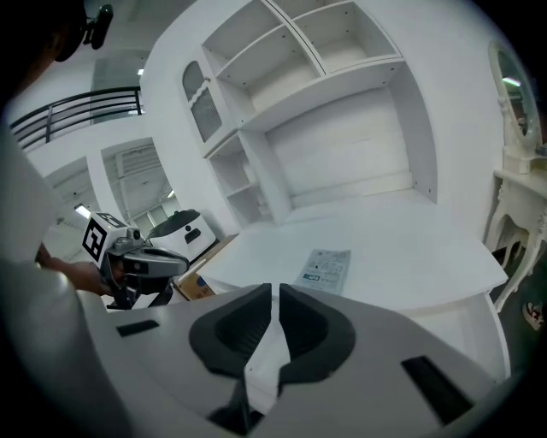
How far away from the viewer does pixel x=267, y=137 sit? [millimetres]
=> around 688 mm
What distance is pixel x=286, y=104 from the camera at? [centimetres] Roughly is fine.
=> around 42 cm
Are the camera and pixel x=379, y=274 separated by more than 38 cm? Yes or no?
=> no
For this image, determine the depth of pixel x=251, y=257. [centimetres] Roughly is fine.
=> around 49 cm
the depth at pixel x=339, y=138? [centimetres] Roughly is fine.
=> around 54 cm
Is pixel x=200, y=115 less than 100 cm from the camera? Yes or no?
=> yes
